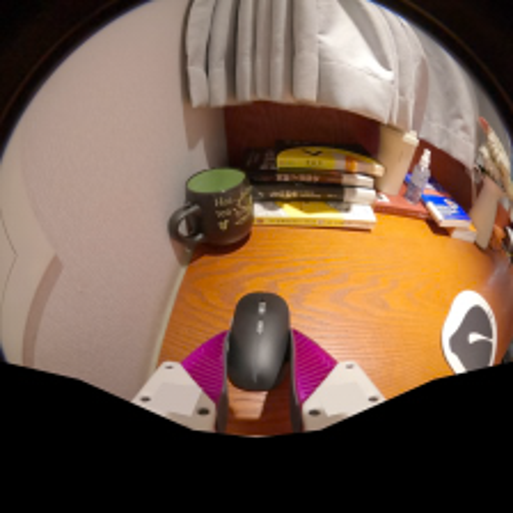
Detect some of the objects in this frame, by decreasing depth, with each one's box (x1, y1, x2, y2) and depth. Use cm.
1. book: [243, 147, 385, 176], 36.0 cm
2. book: [373, 183, 431, 220], 33.0 cm
3. book: [252, 183, 376, 204], 31.8 cm
4. book: [277, 147, 385, 176], 31.5 cm
5. book: [247, 169, 376, 188], 30.4 cm
6. book: [254, 202, 376, 229], 29.9 cm
7. pen holder: [376, 126, 419, 195], 26.8 cm
8. dark green mug: [169, 167, 254, 245], 22.8 cm

